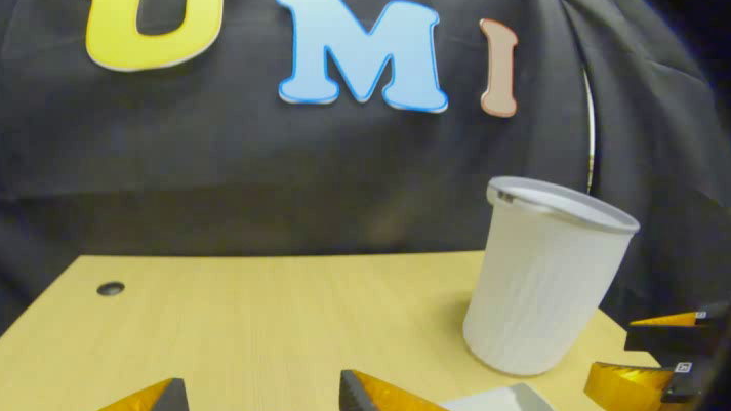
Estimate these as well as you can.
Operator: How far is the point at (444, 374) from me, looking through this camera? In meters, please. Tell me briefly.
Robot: Maybe 0.362 m.
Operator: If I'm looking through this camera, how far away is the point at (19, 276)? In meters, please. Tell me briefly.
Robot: The point at (19, 276) sits about 0.388 m away.
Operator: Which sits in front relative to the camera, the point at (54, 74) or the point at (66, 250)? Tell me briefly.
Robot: Going with the point at (54, 74).
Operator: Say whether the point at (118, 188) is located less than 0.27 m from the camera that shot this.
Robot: nope
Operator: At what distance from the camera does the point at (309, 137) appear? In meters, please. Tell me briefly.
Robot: The camera is 0.549 m from the point at (309, 137).
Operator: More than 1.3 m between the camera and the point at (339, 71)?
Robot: nope
